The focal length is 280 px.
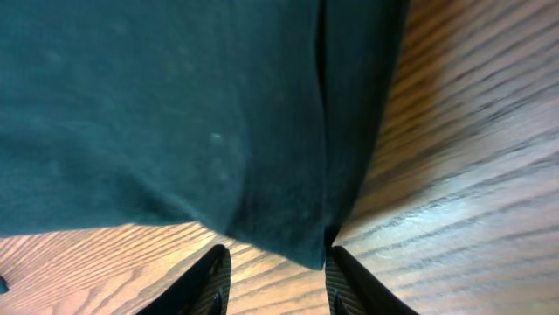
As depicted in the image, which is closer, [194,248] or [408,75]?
[408,75]

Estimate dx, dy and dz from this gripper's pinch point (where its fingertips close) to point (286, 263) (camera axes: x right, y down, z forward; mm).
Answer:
(4, 11, 25)

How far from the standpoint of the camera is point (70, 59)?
0.283 feet

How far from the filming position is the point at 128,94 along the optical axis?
8.8 cm

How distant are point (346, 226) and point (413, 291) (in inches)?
1.63

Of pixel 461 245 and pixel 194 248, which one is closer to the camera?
pixel 461 245

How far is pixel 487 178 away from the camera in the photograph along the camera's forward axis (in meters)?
0.074

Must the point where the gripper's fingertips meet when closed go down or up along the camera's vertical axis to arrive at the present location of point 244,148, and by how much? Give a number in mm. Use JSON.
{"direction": "up", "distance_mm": 37}

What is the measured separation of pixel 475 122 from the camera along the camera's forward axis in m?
0.067

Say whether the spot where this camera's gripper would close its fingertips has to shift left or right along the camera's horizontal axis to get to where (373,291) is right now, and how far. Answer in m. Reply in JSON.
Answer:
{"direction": "right", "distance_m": 0.021}

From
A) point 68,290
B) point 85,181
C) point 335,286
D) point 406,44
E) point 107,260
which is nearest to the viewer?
point 406,44

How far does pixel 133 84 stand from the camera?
3.35 inches

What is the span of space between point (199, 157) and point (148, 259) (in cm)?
9.4

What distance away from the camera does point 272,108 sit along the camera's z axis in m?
0.078

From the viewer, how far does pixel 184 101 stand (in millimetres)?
84

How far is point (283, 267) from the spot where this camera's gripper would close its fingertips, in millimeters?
31

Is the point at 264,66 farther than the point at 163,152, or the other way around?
the point at 163,152

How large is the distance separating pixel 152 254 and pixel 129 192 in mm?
47

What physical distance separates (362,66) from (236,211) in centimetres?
6.7

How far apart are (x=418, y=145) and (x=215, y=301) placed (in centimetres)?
7.1

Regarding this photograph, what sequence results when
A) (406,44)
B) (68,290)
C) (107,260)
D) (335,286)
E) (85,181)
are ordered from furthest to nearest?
(68,290) > (107,260) > (85,181) > (335,286) > (406,44)

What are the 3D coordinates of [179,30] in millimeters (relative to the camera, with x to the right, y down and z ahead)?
(-25, -32, 71)

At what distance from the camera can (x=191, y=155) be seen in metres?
0.095

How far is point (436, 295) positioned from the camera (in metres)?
0.106

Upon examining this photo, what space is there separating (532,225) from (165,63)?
0.112 meters

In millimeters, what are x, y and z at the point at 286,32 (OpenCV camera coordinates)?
(2, -28, 65)

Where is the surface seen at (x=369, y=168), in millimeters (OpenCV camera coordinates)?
(27, 3, 81)
